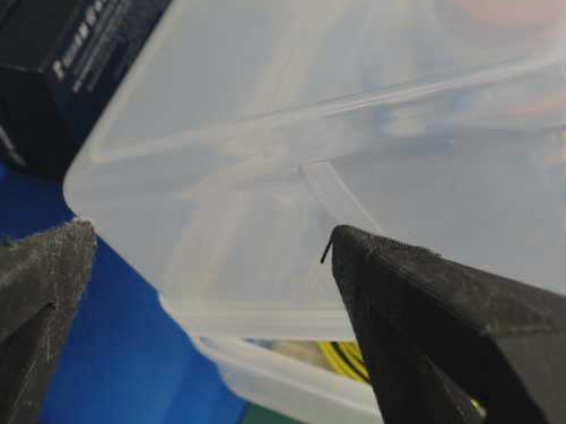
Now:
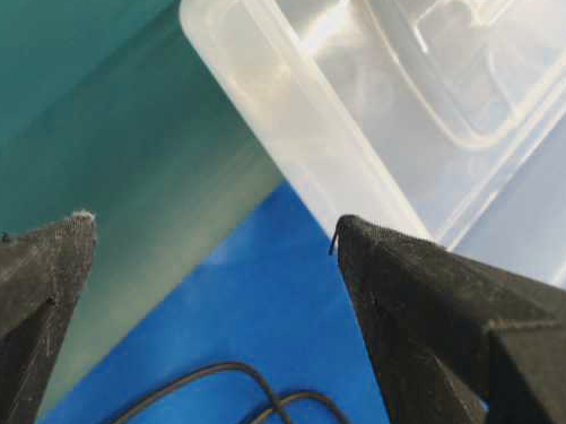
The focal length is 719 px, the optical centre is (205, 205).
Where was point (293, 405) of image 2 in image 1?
out of view
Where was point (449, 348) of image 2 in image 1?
on the gripper
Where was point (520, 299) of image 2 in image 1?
on the gripper
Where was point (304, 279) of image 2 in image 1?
out of view
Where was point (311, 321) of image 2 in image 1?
out of view
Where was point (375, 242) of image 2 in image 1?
on the gripper
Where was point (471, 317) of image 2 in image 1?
on the gripper
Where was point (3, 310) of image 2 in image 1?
on the gripper
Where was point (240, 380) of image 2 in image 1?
out of view
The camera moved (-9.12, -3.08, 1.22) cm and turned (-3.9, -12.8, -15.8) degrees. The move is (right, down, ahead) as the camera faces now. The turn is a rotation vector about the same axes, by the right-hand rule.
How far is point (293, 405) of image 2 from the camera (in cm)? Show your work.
Match in image 1: out of view, so can't triangulate
Estimated depth ≈ 33.6 cm
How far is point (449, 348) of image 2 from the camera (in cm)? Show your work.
Match in image 1: it moves with the camera, so can't triangulate
Estimated depth ≈ 10.3 cm
